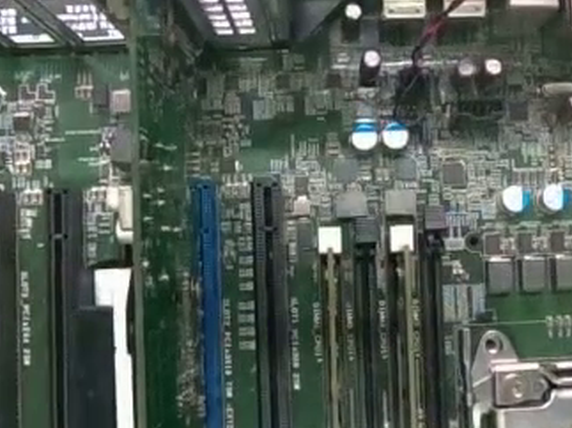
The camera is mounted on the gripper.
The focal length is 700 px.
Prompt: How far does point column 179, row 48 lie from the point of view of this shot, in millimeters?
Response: 189 mm

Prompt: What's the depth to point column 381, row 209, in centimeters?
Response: 21.6 cm

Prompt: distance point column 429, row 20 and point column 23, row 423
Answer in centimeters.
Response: 17.3 cm

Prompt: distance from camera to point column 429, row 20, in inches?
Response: 8.3 in

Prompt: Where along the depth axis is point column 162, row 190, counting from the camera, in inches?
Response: 6.6 in

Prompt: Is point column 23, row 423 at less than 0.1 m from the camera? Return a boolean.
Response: false

